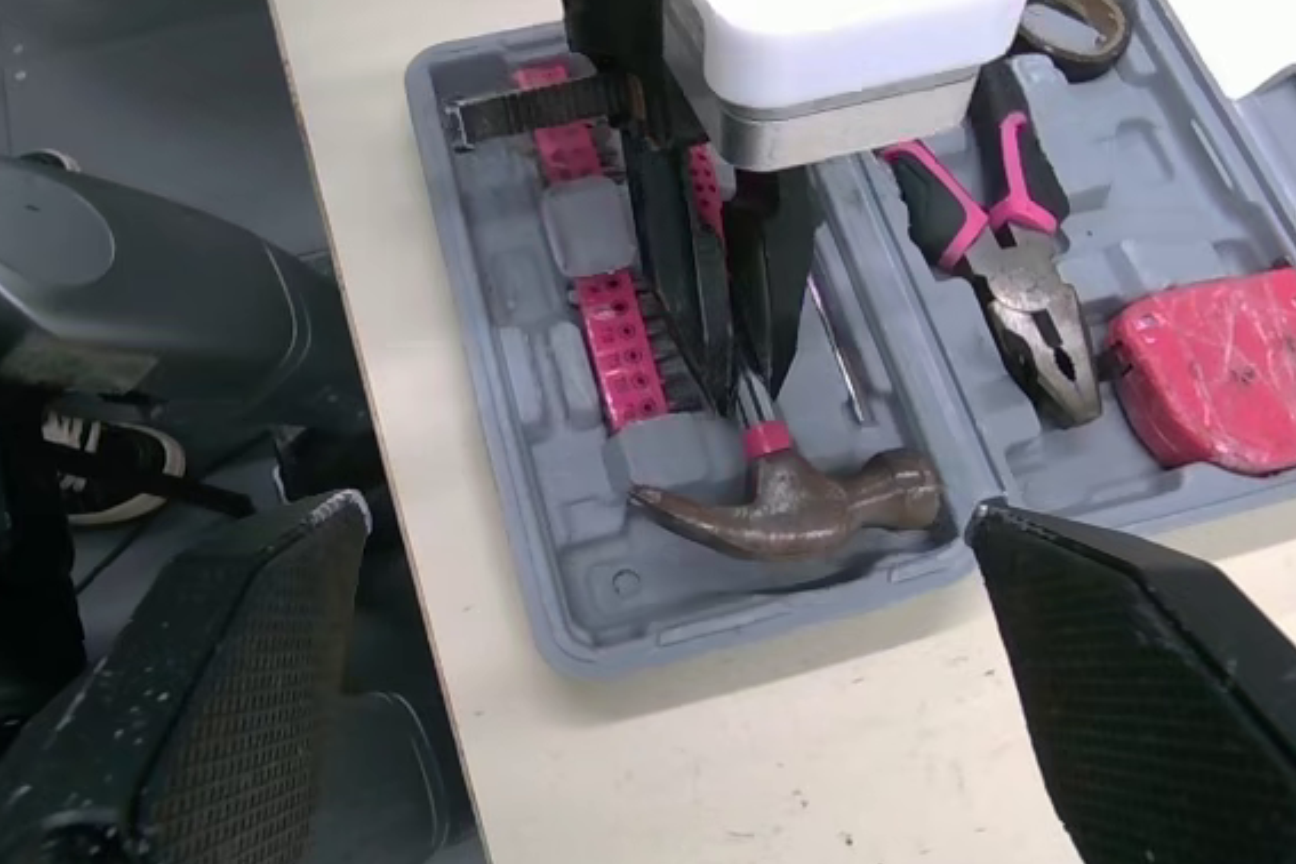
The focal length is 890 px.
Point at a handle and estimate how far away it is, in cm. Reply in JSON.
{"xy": [949, 218], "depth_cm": 25.6}
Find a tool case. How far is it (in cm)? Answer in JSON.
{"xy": [1187, 181], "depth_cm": 27.7}
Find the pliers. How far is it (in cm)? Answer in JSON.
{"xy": [1000, 245], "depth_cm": 26.4}
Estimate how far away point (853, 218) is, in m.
0.254
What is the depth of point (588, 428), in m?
0.240
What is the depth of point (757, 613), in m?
0.216
